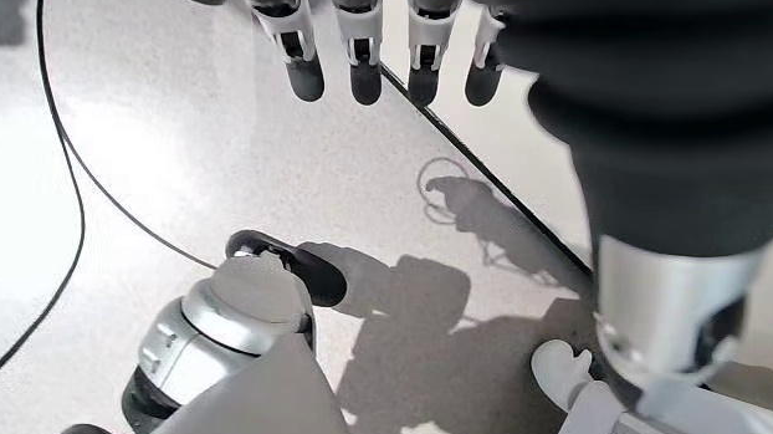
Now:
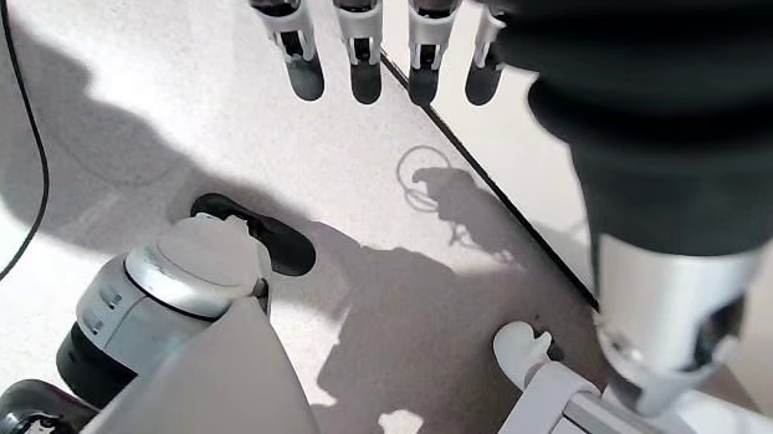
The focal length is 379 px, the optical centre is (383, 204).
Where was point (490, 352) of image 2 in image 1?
[528, 373]
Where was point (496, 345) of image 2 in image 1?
[534, 365]
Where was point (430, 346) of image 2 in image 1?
[467, 369]
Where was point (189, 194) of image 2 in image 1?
[223, 233]
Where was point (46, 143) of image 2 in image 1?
[85, 193]
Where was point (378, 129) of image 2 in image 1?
[398, 155]
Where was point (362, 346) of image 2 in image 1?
[398, 373]
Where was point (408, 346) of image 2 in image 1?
[444, 371]
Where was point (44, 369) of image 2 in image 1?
[93, 413]
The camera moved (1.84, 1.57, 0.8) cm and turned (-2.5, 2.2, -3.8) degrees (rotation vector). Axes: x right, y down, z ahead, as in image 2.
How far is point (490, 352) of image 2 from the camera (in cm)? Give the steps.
In image 1: (528, 373)
Lens distortion: small
Corrected for the turn = (528, 373) rotated by (2.5, -2.2, 3.8) degrees = (499, 360)
Shift in x = 499 − 490 = 9 px, too small to triangulate
Depth ≈ 72.0 cm
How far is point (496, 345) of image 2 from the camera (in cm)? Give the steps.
In image 1: (534, 365)
Lens distortion: small
Corrected for the turn = (534, 365) rotated by (2.5, -2.2, 3.8) degrees = (505, 353)
Shift in x = 505 − 496 = 9 px, too small to triangulate
Depth ≈ 72.0 cm
